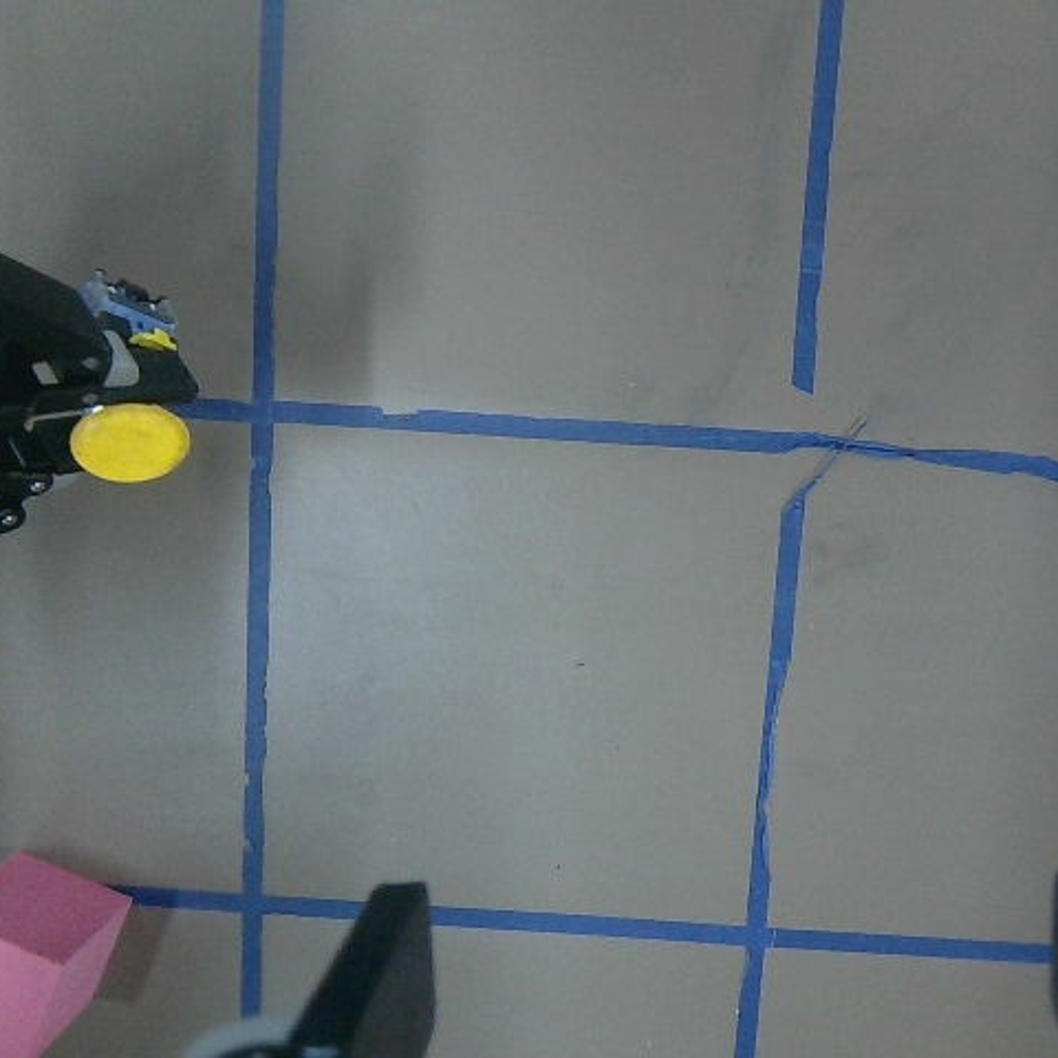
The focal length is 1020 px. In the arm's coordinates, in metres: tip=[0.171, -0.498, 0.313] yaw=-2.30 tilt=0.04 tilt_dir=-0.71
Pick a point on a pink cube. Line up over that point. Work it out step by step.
Pink cube: at (34, 931)
Spot straight below the gripper: (692, 616)
Error right in the picture: about -0.292 m
Error up in the picture: about -0.126 m
Picture right, in the arm's axes = (cos(yaw), sin(yaw)) = (cos(-2.30), sin(-2.30)) = (-0.666, -0.746)
Picture up, in the arm's axes = (-sin(yaw), cos(yaw)) = (0.746, -0.666)
Move = error right * picture right + error up * picture up = -0.292 * (-0.666, -0.746) + (-0.126) * (0.746, -0.666) = (0.100, 0.302) m
Target = tip + move = (0.171, -0.498) + (0.100, 0.302) = (0.271, -0.196) m
Distance to move = sqrt(0.100^2 + 0.302^2) = 0.318 m
Lined up before moving (within 0.02 m)? 0.318 >= 0.02, so no
